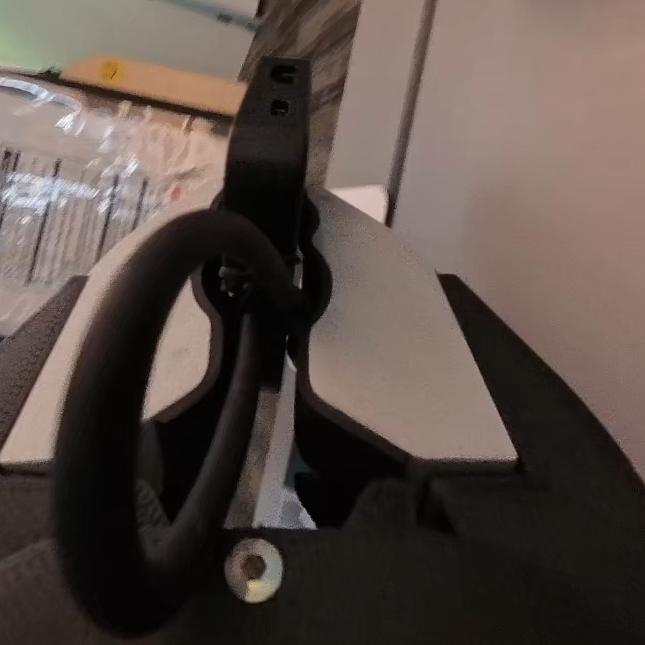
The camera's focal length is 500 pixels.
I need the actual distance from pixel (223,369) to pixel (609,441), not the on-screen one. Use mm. 54 mm
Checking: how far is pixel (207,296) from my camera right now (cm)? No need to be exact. 9 cm
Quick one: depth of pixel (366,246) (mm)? 102 mm
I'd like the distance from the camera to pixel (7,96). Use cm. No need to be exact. 40 cm
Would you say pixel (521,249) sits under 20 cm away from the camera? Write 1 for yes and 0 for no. 0
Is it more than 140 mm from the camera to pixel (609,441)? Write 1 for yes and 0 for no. 0
